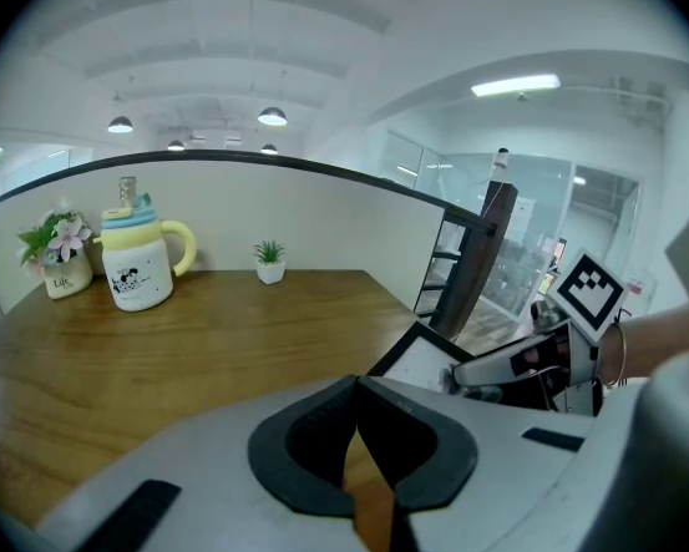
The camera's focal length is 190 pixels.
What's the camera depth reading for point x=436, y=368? about 7.5 inches
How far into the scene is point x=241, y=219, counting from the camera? about 15.4 inches
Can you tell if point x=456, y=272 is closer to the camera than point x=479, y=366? no
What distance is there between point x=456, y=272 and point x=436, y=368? about 36.2 inches
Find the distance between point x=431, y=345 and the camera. about 8.3 inches
